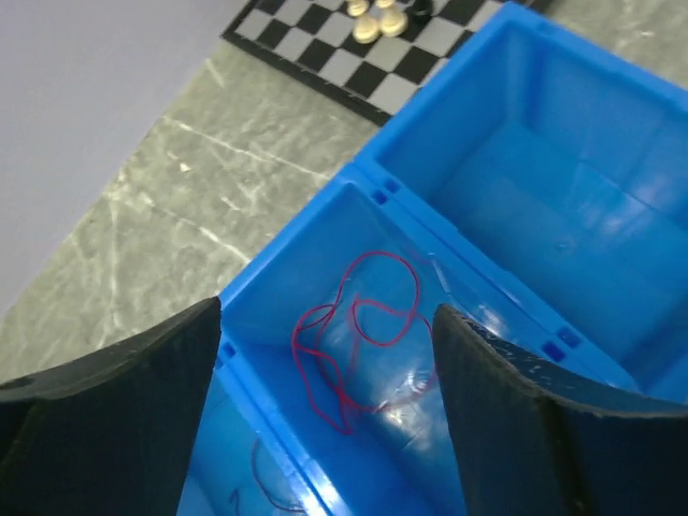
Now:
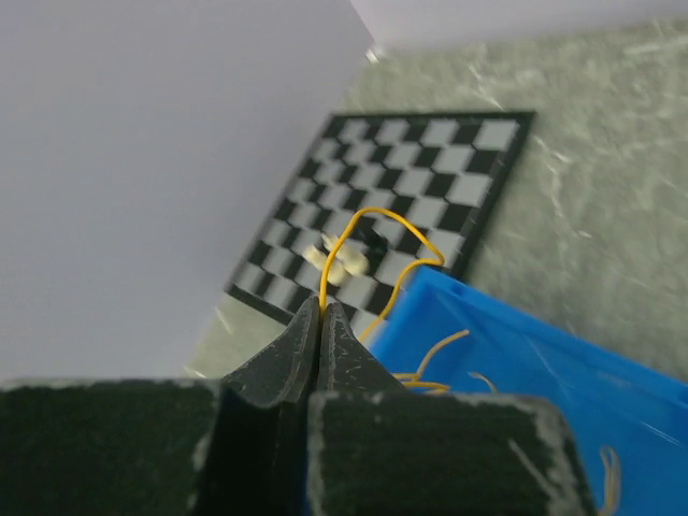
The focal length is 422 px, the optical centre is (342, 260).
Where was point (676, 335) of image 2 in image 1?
out of view
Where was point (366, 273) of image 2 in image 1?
[403, 36]
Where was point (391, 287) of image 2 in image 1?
[435, 55]
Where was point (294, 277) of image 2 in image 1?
[315, 32]
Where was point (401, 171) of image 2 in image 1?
out of view
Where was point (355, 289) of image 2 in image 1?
[389, 52]
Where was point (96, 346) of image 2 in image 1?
[70, 55]
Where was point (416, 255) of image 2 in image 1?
[465, 26]
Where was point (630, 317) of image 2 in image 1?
hidden
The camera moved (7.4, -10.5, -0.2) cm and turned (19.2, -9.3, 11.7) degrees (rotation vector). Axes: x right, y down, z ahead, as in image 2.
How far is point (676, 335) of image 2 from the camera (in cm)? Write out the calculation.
Match in image 1: out of view, so can't triangulate
Depth by eye ~ 29.8 cm
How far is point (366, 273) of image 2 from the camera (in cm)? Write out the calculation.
Match in image 1: (403, 36)
Lens distortion: small
Corrected for the turn = (403, 36) rotated by (-19.2, 9.3, -11.7) degrees = (434, 177)
Shift in y = 177 - 273 = -96 px
Pixels from centre = 177 - 260 = -83 px
Depth = (focal length * move down - pixels from centre * move ahead) / shift = (422 * (-10.5) - (-83) * (-0.2)) / (-96) = (-4431 - 16.6) / (-96) = -4447.6 / (-96) = 46.3 cm
